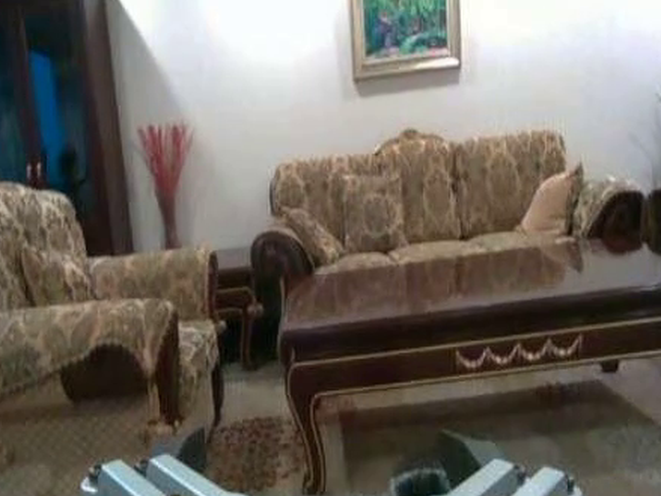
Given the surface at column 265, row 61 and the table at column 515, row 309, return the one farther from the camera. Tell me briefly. The surface at column 265, row 61 is deeper.
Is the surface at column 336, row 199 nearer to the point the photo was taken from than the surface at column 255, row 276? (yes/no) no
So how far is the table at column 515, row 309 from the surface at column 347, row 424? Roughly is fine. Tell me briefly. It's about 91 centimeters.
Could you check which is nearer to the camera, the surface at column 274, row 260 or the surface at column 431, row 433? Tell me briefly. The surface at column 431, row 433 is the nearer one.
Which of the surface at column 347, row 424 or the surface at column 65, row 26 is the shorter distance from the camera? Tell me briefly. the surface at column 347, row 424
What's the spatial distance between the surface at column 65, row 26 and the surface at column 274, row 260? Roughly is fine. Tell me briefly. Close to 187 centimeters.
